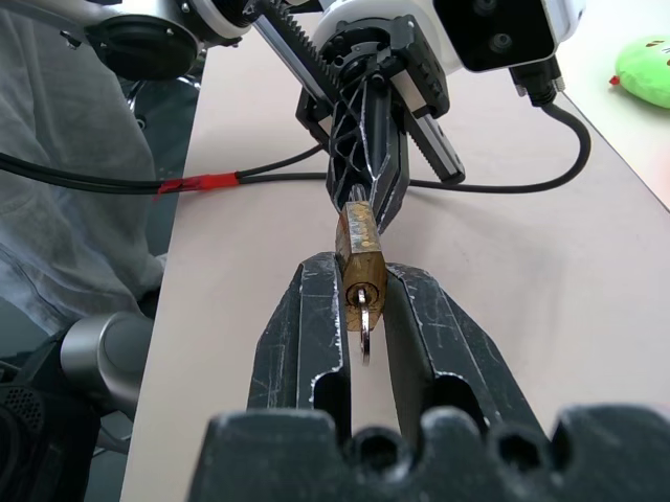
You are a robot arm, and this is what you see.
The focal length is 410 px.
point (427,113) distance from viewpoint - 17.0 cm.
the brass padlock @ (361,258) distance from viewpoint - 8.3 cm.
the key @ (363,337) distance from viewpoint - 9.0 cm.
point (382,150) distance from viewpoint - 13.7 cm.
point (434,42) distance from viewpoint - 18.0 cm.
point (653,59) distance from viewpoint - 38.8 cm.
